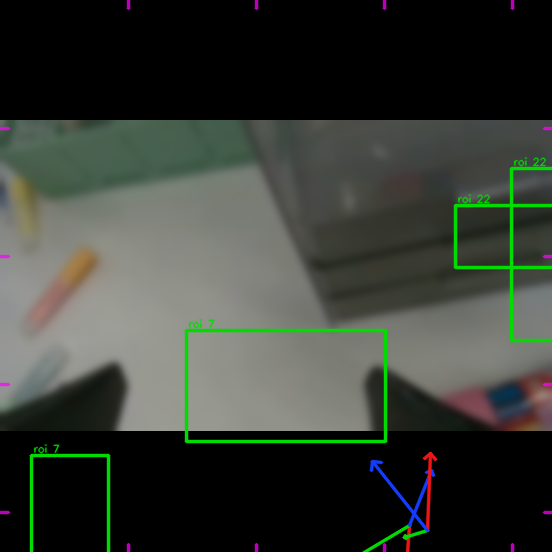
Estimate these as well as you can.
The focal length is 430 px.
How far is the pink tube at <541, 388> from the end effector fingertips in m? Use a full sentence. The pink tube at <541, 388> lies roughly 0.237 m from the fingertips.
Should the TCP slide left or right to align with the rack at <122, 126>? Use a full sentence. Relative to the gripper, the rack at <122, 126> is on the left.
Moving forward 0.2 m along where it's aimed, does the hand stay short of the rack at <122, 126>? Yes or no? yes
